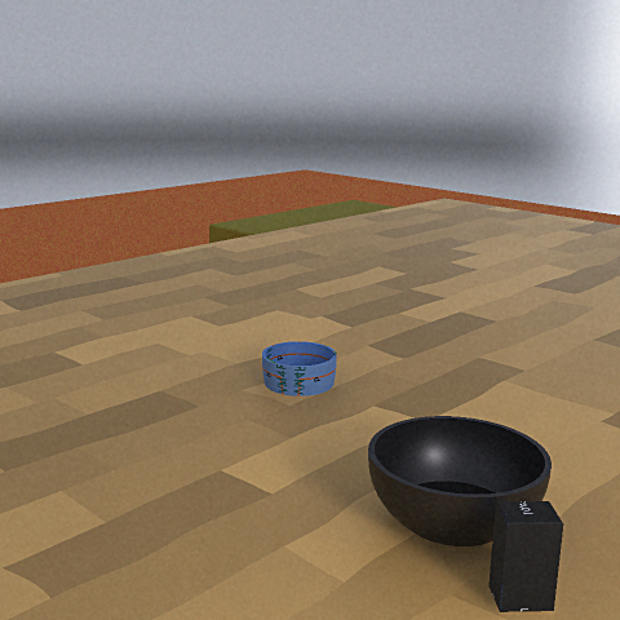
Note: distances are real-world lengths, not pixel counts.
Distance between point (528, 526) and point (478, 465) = 13.5cm
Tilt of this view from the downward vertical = 73°
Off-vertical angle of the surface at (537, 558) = 0°
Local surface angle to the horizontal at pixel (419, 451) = 68°
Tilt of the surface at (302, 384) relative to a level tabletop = 85°
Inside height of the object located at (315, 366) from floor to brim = 2.4cm
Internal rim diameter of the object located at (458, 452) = 10.1cm
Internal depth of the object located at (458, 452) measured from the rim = 3.8cm
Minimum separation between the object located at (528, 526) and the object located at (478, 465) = 1.8cm
